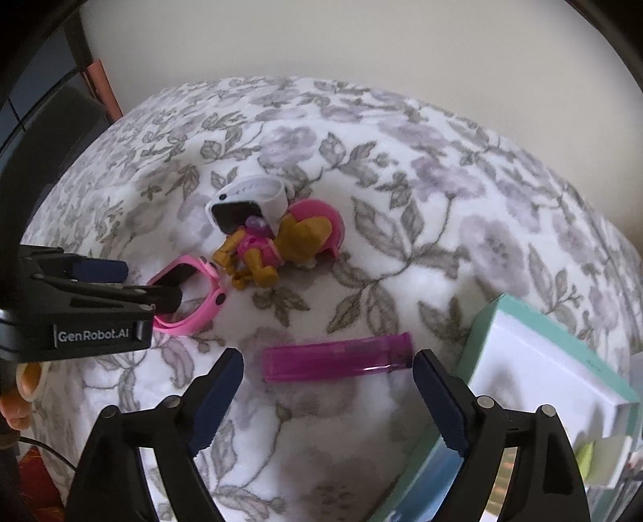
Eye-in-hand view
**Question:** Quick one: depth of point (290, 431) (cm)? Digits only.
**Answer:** 11.3

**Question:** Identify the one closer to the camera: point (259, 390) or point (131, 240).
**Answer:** point (259, 390)

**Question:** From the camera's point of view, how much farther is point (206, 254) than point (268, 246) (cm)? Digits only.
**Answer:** 2.9

